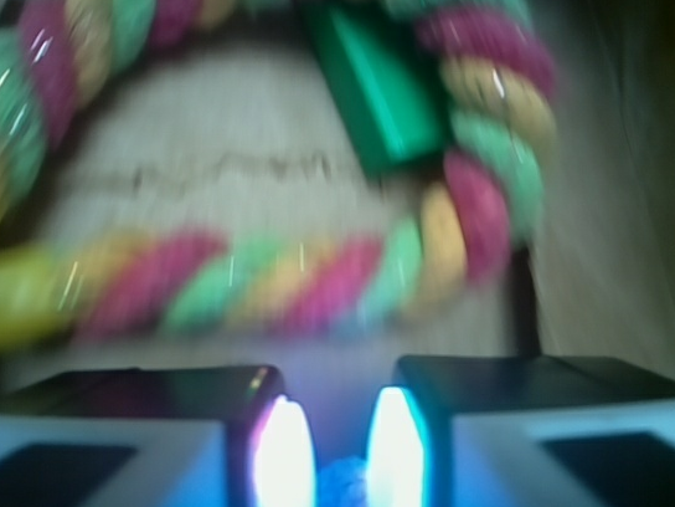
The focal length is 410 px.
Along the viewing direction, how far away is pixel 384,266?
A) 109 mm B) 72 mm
B

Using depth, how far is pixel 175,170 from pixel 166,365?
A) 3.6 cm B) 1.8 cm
A

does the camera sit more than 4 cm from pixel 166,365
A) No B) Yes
B

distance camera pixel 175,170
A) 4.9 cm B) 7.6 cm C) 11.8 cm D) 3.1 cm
B

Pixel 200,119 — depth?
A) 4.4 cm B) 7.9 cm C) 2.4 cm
B

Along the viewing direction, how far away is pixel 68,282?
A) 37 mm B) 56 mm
B

